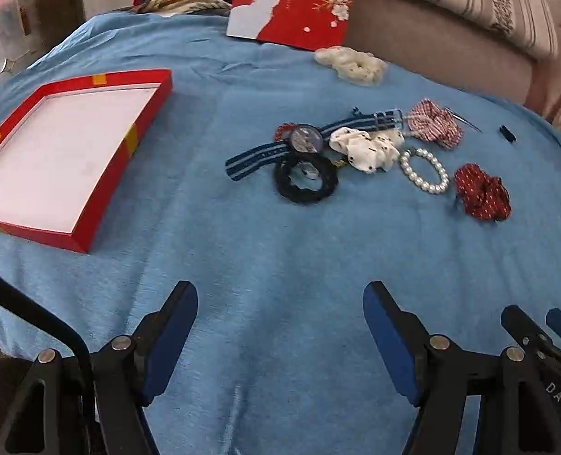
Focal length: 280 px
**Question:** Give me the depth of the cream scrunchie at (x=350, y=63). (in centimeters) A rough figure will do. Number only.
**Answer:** 39

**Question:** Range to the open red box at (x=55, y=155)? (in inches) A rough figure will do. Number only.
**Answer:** 9

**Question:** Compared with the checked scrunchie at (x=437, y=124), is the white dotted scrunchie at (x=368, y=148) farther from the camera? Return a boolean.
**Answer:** false

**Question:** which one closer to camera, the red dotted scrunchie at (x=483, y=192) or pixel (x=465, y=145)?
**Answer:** red dotted scrunchie at (x=483, y=192)

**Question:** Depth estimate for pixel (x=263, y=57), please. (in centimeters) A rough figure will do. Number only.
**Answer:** 42

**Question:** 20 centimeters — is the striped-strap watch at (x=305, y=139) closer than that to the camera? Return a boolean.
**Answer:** false

